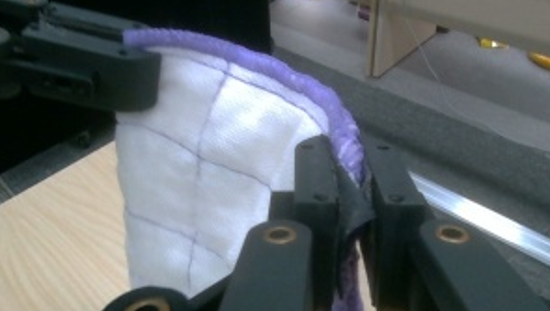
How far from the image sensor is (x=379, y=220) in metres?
0.077

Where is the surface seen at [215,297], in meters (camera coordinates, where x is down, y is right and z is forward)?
(0.022, -0.009, 0.066)

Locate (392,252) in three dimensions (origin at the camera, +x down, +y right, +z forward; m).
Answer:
(0.018, 0.022, 0.076)

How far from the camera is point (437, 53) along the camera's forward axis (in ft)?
6.242

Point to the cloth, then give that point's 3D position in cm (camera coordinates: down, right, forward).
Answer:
[209, 170], at (0.5, -2.3, 14.6)

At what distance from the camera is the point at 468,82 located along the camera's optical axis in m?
1.706

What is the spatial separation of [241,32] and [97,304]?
1.172 meters

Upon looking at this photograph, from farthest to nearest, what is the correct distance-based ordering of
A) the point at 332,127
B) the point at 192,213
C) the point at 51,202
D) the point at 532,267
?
1. the point at 532,267
2. the point at 51,202
3. the point at 192,213
4. the point at 332,127

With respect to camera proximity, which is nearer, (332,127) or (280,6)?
(332,127)

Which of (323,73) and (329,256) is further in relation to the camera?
(323,73)

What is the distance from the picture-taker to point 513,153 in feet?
4.521

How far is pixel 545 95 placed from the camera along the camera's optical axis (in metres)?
1.598

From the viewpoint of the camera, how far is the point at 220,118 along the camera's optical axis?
138mm

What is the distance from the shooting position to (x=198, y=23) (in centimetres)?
136.2

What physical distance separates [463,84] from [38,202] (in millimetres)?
1655

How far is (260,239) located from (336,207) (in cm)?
1.6

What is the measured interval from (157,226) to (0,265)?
418 mm

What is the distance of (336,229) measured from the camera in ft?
0.252
